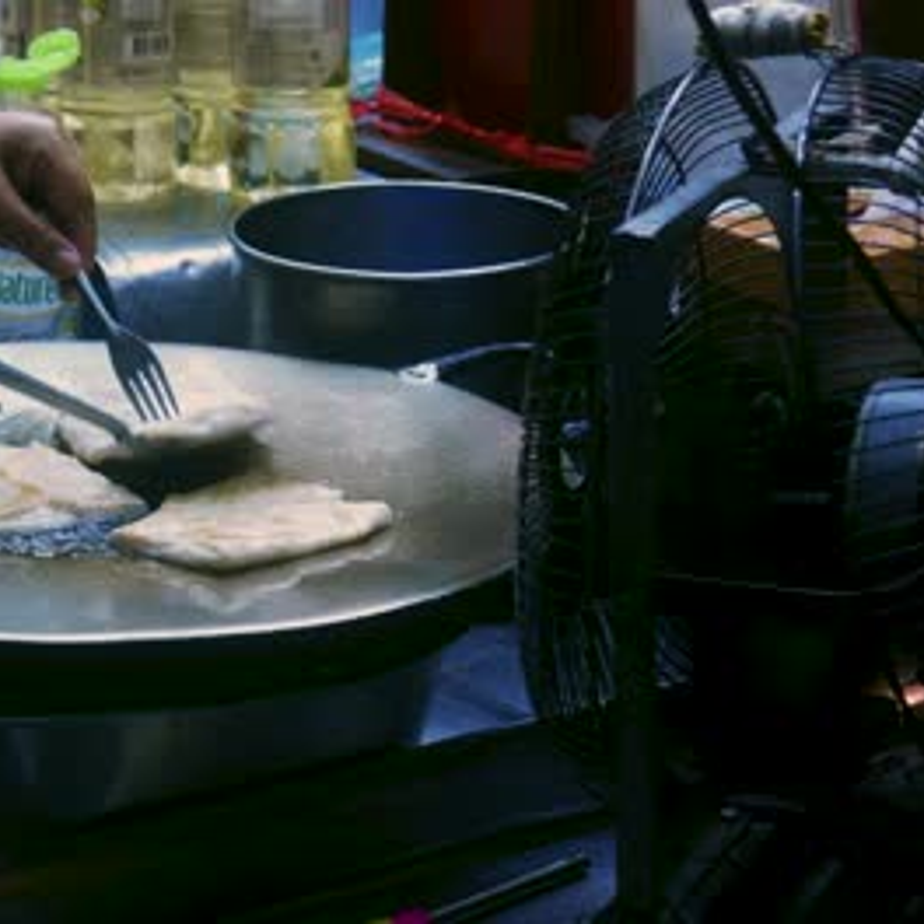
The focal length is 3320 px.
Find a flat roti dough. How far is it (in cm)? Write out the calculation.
Location: (250, 523)
Edges: (113, 537), (393, 512)
Span in pixels = √((393 - 113)² + (537 - 512)²) = 281 px
Actual span ≈ 14.5 cm
Depth = focal length × actual span / span in pixels = 3320 × 14.5 / 281 = 171.3 cm
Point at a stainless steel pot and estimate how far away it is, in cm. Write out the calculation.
Location: (393, 271)
Edges: (243, 281), (551, 257)
Span in pixels = √((551 - 243)² + (281 - 257)²) = 309 px
Actual span ≈ 18.7 cm
Depth = focal length × actual span / span in pixels = 3320 × 18.7 / 309 = 200.9 cm
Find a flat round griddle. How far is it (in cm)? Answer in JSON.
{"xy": [103, 596], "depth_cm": 163.5}
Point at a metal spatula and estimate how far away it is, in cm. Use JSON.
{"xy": [29, 386], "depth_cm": 175.2}
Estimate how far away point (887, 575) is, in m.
1.40
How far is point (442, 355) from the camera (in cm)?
192.8
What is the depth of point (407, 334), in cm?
192.1
